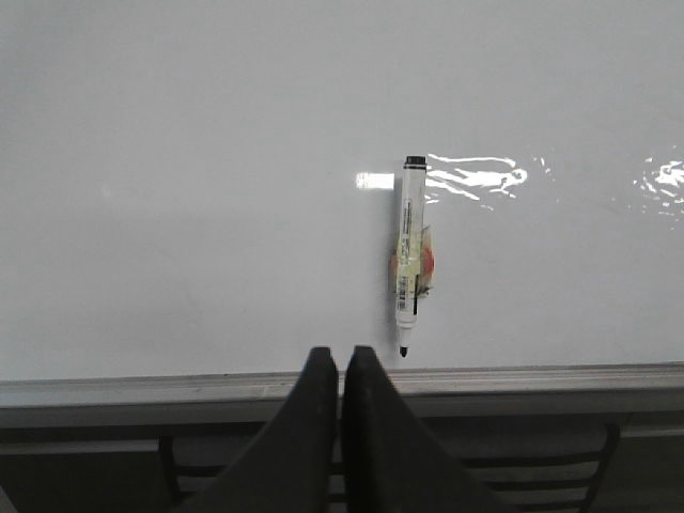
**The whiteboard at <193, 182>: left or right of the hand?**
left

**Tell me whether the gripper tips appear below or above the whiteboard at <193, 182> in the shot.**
below

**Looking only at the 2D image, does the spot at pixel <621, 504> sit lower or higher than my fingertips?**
lower

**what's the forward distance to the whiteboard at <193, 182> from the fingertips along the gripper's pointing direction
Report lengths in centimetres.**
approximately 25.6 cm

